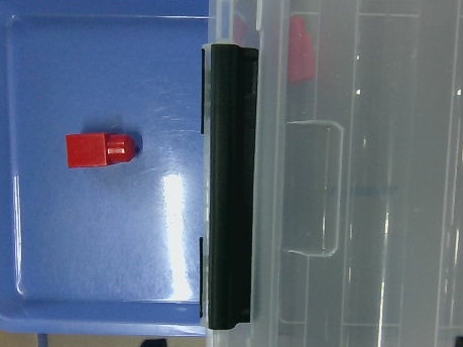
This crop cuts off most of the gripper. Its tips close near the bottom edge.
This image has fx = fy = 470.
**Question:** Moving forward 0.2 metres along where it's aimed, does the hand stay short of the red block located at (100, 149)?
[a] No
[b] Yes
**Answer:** [b] Yes

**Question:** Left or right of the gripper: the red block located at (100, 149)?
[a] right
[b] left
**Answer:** [b] left

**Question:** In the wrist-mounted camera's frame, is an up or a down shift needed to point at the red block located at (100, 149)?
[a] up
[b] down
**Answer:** [a] up

